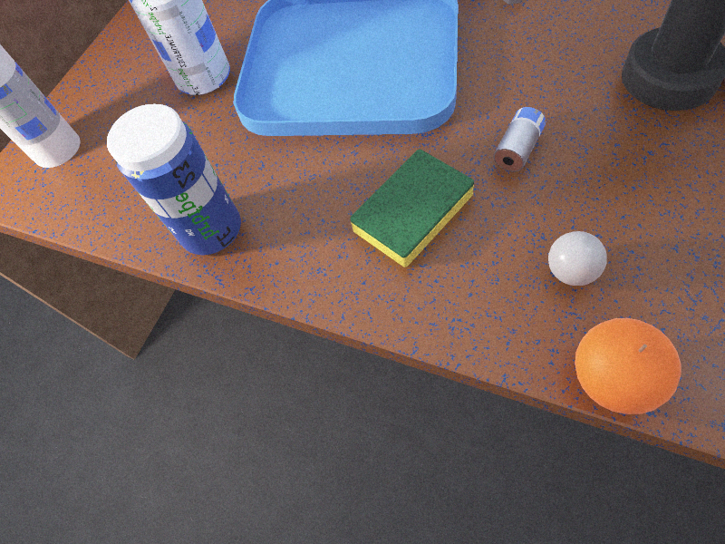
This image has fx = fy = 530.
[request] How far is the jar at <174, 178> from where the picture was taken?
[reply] Looks like 18 inches.
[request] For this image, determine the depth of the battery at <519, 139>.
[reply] I'd estimate 21 inches.
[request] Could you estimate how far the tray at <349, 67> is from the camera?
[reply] Looks like 26 inches.
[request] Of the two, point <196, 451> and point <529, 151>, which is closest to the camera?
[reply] Should be point <529, 151>.
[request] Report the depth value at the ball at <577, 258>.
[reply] It's 18 inches away.
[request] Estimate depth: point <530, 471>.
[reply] Close to 39 inches.
